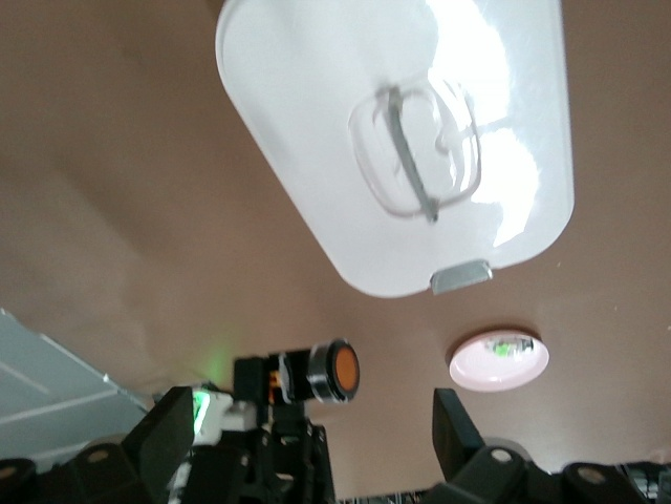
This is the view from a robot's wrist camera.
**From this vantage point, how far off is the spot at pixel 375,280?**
Close to 436 mm.

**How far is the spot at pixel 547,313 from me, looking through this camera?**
I'd say 701 mm.

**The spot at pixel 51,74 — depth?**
Maybe 445 mm.

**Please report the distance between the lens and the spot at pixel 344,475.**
About 1186 mm.

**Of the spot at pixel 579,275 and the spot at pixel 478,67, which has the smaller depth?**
Closer: the spot at pixel 478,67

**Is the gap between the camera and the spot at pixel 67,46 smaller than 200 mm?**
no

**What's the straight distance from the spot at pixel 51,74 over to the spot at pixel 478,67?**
Just about 450 mm.

